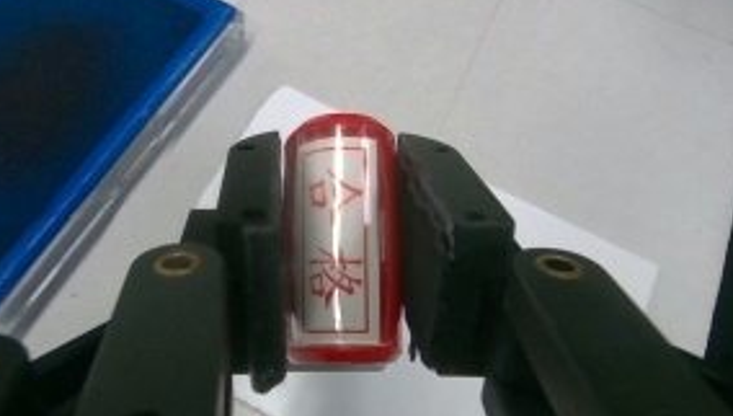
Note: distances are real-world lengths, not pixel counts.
Checking: how far is the point at (365, 357) from the point at (620, 104)? approximately 17.6 cm
Estimate how far from the lens the red cylindrical stamp is. approximately 10.3 cm
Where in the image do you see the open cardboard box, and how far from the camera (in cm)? open cardboard box not found
